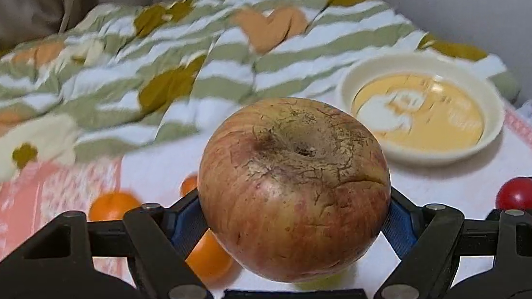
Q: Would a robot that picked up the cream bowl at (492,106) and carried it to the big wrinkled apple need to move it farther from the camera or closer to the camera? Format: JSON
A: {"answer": "closer"}
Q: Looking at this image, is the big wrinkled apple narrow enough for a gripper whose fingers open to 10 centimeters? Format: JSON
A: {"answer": true}
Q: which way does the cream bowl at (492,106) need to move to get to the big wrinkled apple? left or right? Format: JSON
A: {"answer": "left"}
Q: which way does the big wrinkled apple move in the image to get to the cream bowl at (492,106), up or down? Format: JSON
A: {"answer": "up"}
